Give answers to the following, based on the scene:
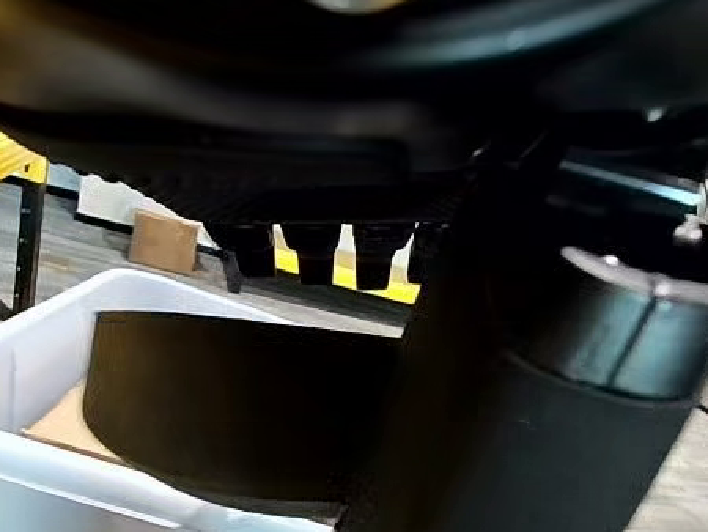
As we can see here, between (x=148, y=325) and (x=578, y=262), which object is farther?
(x=148, y=325)

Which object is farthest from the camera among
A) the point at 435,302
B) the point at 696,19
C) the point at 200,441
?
the point at 200,441

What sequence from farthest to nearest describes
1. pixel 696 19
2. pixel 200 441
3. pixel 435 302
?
pixel 200 441 → pixel 435 302 → pixel 696 19

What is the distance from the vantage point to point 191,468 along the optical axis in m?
0.086

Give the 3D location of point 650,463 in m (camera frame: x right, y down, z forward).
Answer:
(0.035, 0.023, 0.055)

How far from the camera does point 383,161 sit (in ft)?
0.187

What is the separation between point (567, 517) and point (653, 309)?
0.027 meters

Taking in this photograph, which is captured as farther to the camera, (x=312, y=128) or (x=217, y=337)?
(x=217, y=337)

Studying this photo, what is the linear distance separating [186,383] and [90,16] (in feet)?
0.213

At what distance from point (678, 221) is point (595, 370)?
20mm

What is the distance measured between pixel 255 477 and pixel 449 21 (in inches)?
2.90

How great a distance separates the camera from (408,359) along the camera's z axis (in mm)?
69

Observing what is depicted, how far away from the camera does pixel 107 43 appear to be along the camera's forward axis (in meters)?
0.047

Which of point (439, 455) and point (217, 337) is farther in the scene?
point (217, 337)

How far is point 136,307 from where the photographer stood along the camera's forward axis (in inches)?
26.59

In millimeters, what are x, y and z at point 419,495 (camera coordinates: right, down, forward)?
(9, 31, 61)

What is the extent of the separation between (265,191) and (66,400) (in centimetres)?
56.4

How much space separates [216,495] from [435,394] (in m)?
0.049

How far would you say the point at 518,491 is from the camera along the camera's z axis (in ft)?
0.183

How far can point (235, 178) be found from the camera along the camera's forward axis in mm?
62

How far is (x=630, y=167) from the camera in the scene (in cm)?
5.8

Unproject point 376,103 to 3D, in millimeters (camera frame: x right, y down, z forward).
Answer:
(2, -17, 52)

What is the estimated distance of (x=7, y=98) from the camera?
53mm
